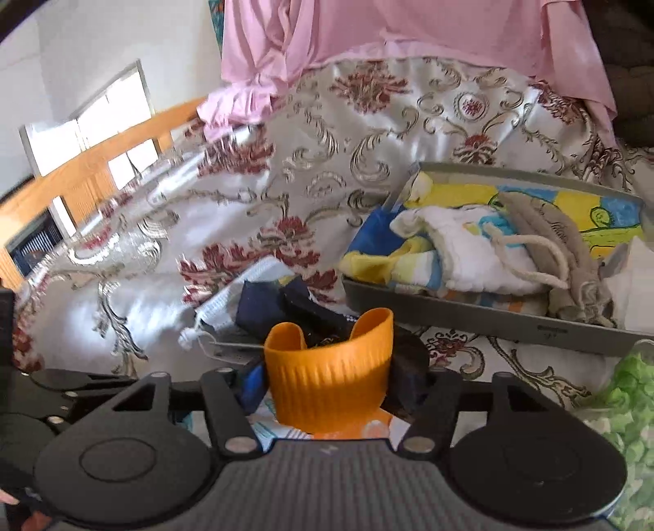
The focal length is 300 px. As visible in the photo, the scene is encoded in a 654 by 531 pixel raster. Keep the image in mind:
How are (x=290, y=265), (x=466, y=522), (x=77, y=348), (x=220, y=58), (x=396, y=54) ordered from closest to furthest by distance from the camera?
(x=466, y=522)
(x=77, y=348)
(x=290, y=265)
(x=396, y=54)
(x=220, y=58)

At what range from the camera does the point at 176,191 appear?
1.186ft

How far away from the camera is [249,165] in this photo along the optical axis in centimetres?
45.7

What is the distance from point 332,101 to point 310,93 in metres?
0.091

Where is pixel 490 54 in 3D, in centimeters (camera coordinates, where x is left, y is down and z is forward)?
(-42.2, -60.7, 54.8)

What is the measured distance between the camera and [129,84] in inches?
39.98

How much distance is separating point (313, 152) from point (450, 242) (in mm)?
308

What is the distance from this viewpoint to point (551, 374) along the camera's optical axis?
163 mm

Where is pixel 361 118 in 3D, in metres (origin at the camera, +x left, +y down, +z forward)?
(-0.048, -0.268, 0.439)

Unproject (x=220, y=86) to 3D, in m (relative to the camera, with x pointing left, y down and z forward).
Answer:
(0.437, -0.775, 0.954)

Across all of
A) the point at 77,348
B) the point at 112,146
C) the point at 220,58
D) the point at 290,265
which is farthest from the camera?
the point at 220,58

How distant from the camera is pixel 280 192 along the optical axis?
0.415 metres

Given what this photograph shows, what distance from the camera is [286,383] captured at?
10.6 cm

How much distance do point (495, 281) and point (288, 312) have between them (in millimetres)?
145

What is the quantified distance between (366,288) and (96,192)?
1.725 feet

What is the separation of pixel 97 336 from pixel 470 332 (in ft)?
0.987

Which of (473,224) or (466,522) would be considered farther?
(473,224)

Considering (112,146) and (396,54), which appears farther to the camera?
(396,54)

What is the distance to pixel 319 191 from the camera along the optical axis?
0.391 meters

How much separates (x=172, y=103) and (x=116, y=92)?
48.0cm

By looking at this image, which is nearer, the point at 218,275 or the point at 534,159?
the point at 218,275

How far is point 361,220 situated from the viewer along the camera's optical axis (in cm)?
35.4

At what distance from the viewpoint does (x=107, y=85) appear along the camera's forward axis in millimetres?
1031
